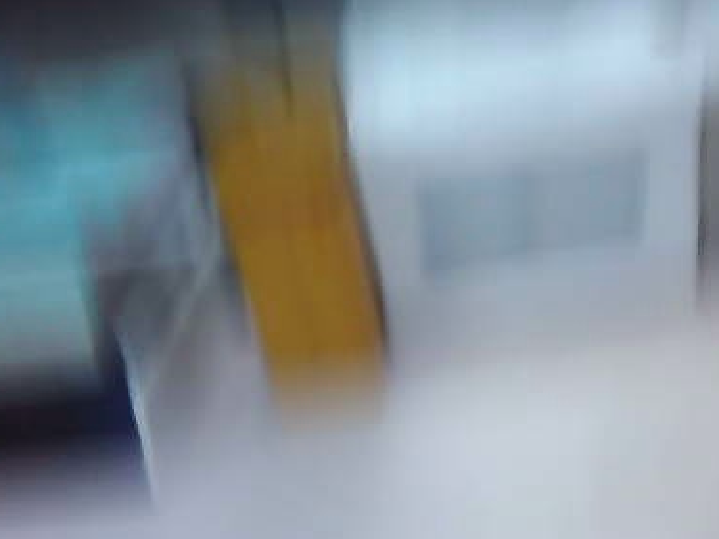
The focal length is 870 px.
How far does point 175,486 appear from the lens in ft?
1.390

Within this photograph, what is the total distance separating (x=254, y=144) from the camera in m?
0.400

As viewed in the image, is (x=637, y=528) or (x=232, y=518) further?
(x=232, y=518)

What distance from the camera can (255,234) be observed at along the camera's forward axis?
419 mm

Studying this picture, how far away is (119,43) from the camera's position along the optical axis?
497 mm

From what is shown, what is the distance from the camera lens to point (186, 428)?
46.0 cm

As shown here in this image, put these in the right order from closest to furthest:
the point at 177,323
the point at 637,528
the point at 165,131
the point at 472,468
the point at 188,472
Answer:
the point at 637,528 < the point at 472,468 < the point at 188,472 < the point at 177,323 < the point at 165,131

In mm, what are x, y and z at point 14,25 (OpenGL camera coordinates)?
(-167, 119, -452)

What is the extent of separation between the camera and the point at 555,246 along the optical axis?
0.459m

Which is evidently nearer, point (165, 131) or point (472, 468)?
point (472, 468)

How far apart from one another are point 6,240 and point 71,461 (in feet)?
0.369

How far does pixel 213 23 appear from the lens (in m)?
0.483

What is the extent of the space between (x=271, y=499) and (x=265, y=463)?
2.5cm

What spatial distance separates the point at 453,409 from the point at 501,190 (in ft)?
0.374

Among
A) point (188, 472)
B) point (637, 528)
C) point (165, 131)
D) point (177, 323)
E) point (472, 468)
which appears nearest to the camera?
point (637, 528)

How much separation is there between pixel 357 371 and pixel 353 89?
0.147 meters

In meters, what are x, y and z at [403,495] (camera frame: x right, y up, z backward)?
(0.019, -0.101, -0.384)

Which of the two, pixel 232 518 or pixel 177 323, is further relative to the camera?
pixel 177 323

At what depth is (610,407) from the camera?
0.401 m

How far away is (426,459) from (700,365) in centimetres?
14.2

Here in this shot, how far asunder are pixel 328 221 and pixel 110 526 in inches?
6.76

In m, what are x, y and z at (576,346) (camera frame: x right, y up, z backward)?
(0.113, -0.040, -0.447)

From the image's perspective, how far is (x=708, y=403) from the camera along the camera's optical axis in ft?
1.276
